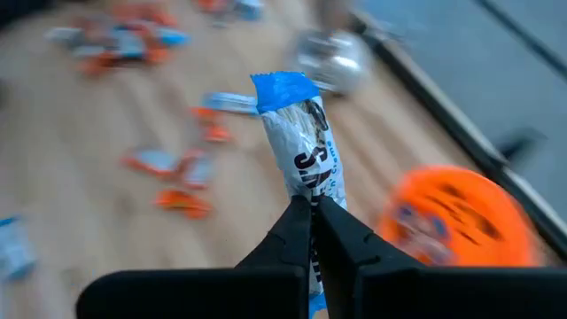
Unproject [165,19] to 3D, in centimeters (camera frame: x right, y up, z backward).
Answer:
(-23.1, 25.9, -52.9)

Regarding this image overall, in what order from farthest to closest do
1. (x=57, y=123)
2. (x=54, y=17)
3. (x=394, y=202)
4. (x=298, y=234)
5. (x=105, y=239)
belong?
(x=54, y=17) > (x=57, y=123) > (x=105, y=239) > (x=394, y=202) > (x=298, y=234)

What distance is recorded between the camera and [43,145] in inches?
18.01

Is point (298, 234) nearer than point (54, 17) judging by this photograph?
Yes

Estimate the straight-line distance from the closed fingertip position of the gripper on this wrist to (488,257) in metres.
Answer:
0.33

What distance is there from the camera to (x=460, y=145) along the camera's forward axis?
44.5cm

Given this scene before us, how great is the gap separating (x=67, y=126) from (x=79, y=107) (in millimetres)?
36

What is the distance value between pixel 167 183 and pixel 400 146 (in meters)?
0.36

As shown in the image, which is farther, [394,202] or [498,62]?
[498,62]

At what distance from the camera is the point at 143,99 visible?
48.0 centimetres

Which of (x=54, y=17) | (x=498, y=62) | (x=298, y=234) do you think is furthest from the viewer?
(x=498, y=62)

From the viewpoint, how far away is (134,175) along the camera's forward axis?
1.439 feet

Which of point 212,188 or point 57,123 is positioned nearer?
point 212,188

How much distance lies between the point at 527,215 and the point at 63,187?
687 mm

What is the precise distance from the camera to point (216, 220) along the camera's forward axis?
416mm

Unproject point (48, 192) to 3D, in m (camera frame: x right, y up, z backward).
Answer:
(-0.368, -0.051, -0.433)

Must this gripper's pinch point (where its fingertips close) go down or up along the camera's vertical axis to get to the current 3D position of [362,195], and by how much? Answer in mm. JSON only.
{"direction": "down", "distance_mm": 35}

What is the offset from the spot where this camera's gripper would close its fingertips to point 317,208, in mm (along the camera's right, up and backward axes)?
(-1, 2, 15)

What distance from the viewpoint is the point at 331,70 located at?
44.5 centimetres

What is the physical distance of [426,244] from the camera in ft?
1.22

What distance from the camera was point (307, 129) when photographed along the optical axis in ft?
0.34

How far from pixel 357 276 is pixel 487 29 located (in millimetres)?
1438

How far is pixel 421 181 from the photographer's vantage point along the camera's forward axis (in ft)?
1.12

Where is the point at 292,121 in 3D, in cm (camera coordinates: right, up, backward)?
(0.1, 1.3, -10.3)

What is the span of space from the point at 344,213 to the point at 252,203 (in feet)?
1.14

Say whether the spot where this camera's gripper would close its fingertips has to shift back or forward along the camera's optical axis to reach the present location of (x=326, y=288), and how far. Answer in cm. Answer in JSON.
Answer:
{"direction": "back", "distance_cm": 2.4}

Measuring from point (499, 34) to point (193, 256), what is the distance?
1.37m
